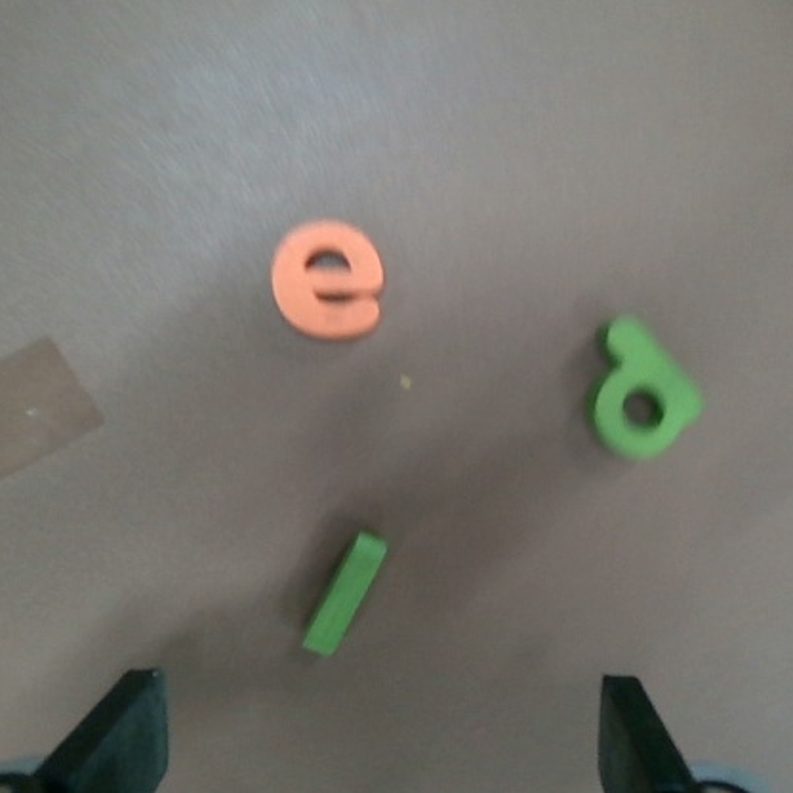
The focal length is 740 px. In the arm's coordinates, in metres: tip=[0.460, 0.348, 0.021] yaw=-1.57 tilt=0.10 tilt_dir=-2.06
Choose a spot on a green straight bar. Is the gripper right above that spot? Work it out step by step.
Green straight bar: at (342, 591)
Spot straight below the gripper: (384, 631)
Error right in the image ≈ -0.010 m
Error up in the image ≈ 0.014 m
Image right, in the arm's axes = (cos(yaw), sin(yaw)) = (cos(-1.57), sin(-1.57)) = (0.001, -1.000)
Image up, in the arm's axes = (-sin(yaw), cos(yaw)) = (1.000, 0.001)
Move = error right × image right + error up × image up = -0.010 × (0.001, -1.000) + 0.014 × (1.000, 0.001) = (0.014, 0.010) m
Target = tip + move = (0.460, 0.348) + (0.014, 0.010) = (0.474, 0.358) m
Distance to move = √(0.014² + 0.010²) = 0.017 m
Lined up (within 0.02 m)? 0.017 < 0.02, so yes
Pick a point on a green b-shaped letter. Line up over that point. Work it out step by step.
Green b-shaped letter: at (643, 391)
Spot straight below the gripper: (384, 631)
Error right in the image ≈ 0.067 m
Error up in the image ≈ 0.061 m
Image right, in the arm's axes = (cos(yaw), sin(yaw)) = (cos(-1.57), sin(-1.57)) = (0.001, -1.000)
Image up, in the arm's axes = (-sin(yaw), cos(yaw)) = (1.000, 0.001)
Move = error right × image right + error up × image up = 0.067 × (0.001, -1.000) + 0.061 × (1.000, 0.001) = (0.061, -0.067) m
Target = tip + move = (0.460, 0.348) + (0.061, -0.067) = (0.521, 0.281) m
Distance to move = √(0.061² + (-0.067)²) = 0.091 m
Already lined up (within 0.02 m)? 0.091 ≥ 0.02, so no
